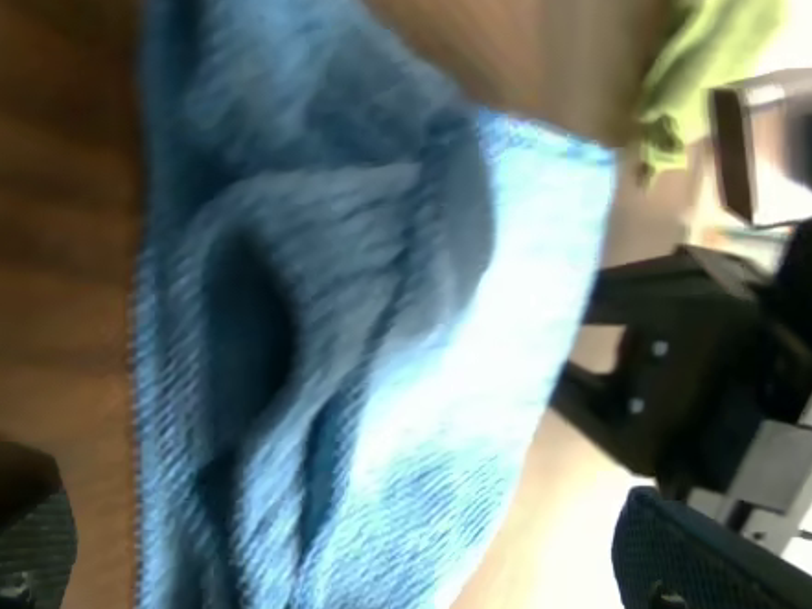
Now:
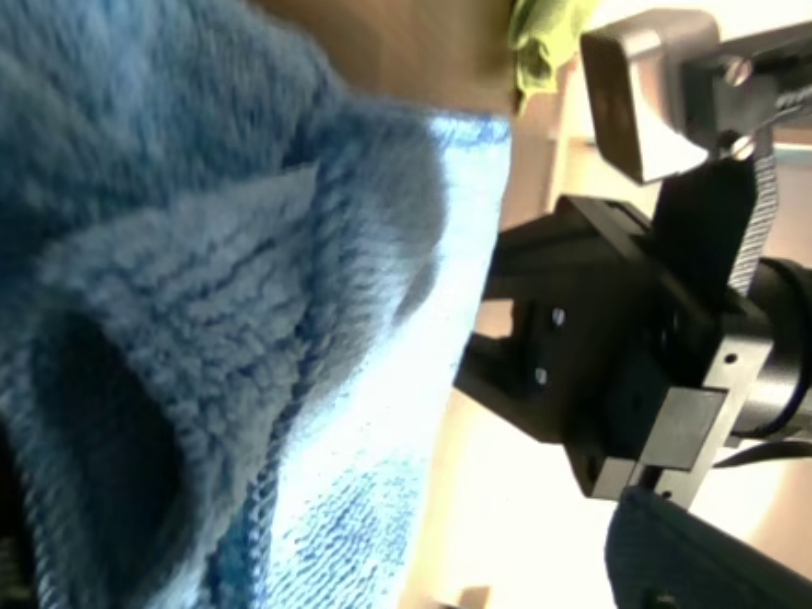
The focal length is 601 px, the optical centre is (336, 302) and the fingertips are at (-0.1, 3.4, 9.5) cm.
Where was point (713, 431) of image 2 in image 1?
out of view
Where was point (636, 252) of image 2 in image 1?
[746, 295]
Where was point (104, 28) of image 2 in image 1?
[300, 47]
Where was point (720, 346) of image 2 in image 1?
out of view
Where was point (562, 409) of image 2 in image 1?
[657, 441]
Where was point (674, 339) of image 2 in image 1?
[781, 387]
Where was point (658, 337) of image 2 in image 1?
[764, 387]
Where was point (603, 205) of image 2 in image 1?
[720, 256]
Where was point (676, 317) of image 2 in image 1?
[780, 358]
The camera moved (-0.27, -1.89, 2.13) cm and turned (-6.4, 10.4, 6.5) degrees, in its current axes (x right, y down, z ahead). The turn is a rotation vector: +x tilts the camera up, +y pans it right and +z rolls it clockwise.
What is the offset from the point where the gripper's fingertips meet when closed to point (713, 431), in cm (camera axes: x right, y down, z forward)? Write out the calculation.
Match in image 1: out of view, so can't triangulate
Estimated depth ≈ 16.1 cm
Right of the camera = (x - centre x) · depth / focal length = (713 - 336) · 16.1 / 601 = 10.1 cm
Down from the camera = (y - centre y) · depth / focal length = (431 - 302) · 16.1 / 601 = 3.5 cm
From the fingertips = (right, down, depth) - fingertips = (10.1, 3.5, 16.1) - (-0.1, 3.4, 9.5) = (10.2, 0.1, 6.6) cm
Would closing now pinch that exact spot? no
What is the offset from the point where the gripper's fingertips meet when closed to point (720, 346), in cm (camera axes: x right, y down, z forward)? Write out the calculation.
Match in image 1: out of view, so can't triangulate
Estimated depth ≈ 14.9 cm
Right of the camera = (x - centre x) · depth / focal length = (720 - 336) · 14.9 / 601 = 9.5 cm
Down from the camera = (y - centre y) · depth / focal length = (346 - 302) · 14.9 / 601 = 1.1 cm
From the fingertips = (right, down, depth) - fingertips = (9.5, 1.1, 14.9) - (-0.1, 3.4, 9.5) = (9.6, -2.3, 5.4) cm
Would closing now pinch that exact spot? no
